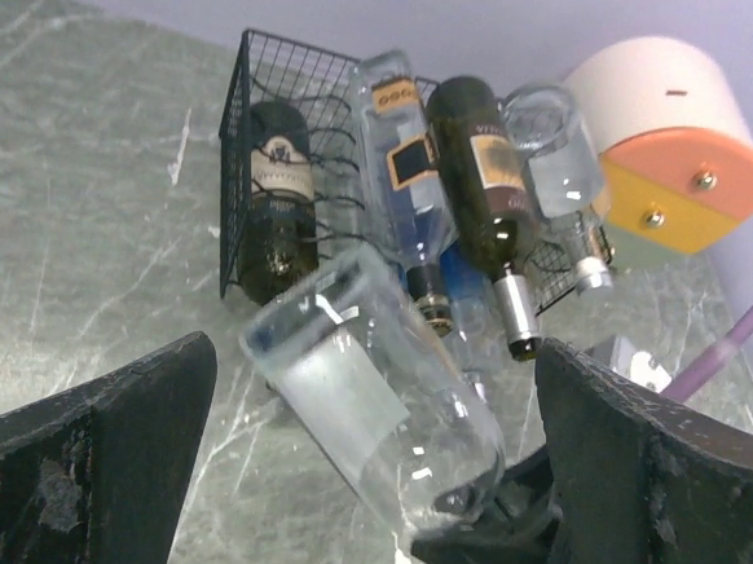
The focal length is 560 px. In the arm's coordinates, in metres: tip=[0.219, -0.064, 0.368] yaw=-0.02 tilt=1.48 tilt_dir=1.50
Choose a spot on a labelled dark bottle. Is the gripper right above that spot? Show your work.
Labelled dark bottle: at (278, 252)
Going straight down, the gripper lands at: (183, 531)
Gap right in the image ≈ 0.025 m
Gap up in the image ≈ 0.218 m
Image right, in the arm's axes = (cos(yaw), sin(yaw)) = (cos(-0.02), sin(-0.02)) = (1.000, -0.020)
Image up, in the arm's axes = (-sin(yaw), cos(yaw)) = (0.020, 1.000)
Move = gap right · image right + gap up · image up = 0.025 · (1.000, -0.020) + 0.218 · (0.020, 1.000) = (0.029, 0.217) m
New position = tip + move = (0.219, -0.064) + (0.029, 0.217) = (0.248, 0.153) m
Length of the move = √(0.029² + 0.217²) = 0.219 m
Lined up (within 0.02 m)? 0.219 ≥ 0.02, so no
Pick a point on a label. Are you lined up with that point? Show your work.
Label: at (278, 163)
Going straight down, the gripper lands at: (183, 531)
Gap right in the image ≈ 0.010 m
Gap up in the image ≈ 0.308 m
Image right, in the arm's axes = (cos(yaw), sin(yaw)) = (cos(-0.02), sin(-0.02)) = (1.000, -0.020)
Image up, in the arm's axes = (-sin(yaw), cos(yaw)) = (0.020, 1.000)
Move = gap right · image right + gap up · image up = 0.010 · (1.000, -0.020) + 0.308 · (0.020, 1.000) = (0.016, 0.308) m
New position = tip + move = (0.219, -0.064) + (0.016, 0.308) = (0.235, 0.244) m
Length of the move = √(0.016² + 0.308²) = 0.308 m
Lined up (within 0.02 m)? 0.308 ≥ 0.02, so no
